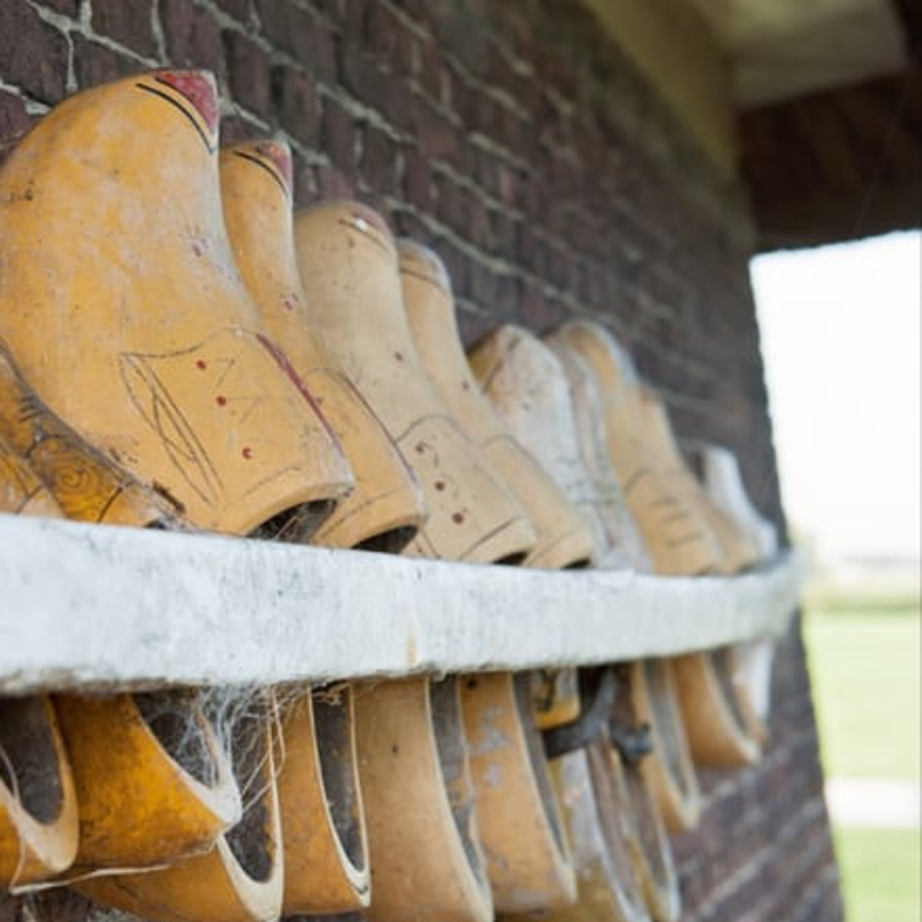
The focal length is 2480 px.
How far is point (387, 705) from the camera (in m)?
1.120
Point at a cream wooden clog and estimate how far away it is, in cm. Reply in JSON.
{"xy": [147, 310], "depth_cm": 97.5}
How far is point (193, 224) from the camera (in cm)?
100.8
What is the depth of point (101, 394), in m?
0.962
